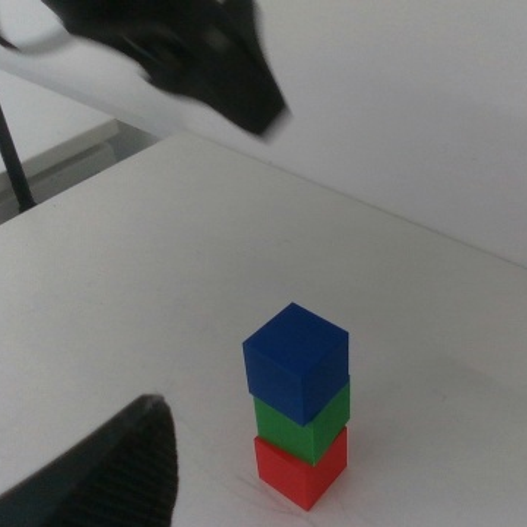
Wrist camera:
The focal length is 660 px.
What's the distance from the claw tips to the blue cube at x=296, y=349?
~30.1 cm

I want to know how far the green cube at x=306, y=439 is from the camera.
~44.9 cm

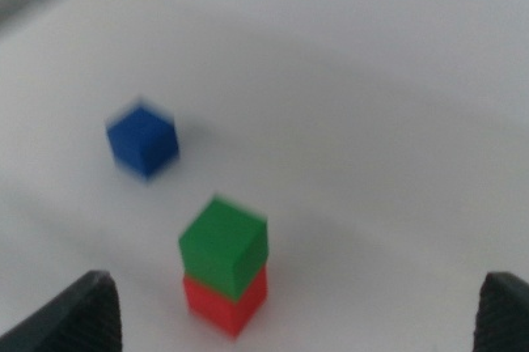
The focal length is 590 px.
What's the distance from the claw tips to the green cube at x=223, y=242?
~32.8 cm

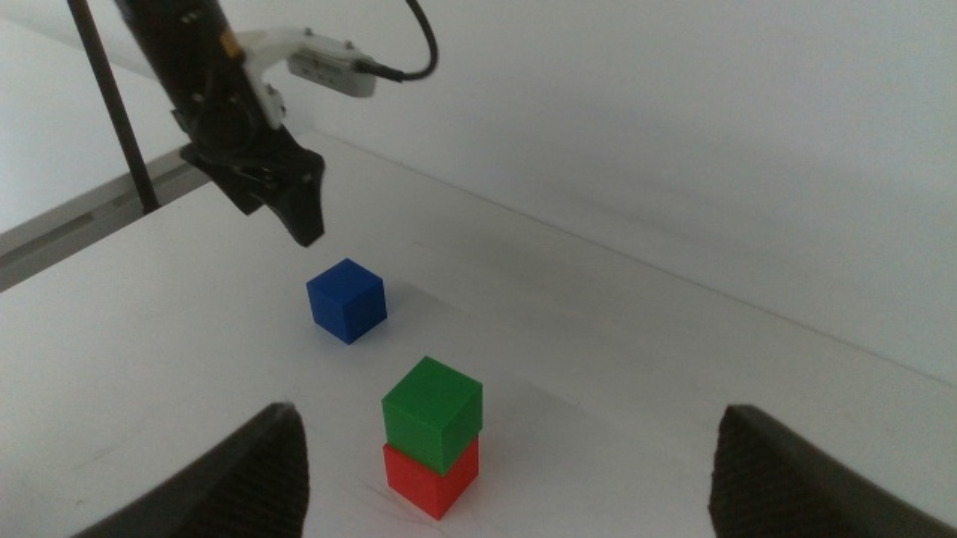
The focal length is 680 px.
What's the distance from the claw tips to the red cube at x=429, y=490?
~39.0 cm

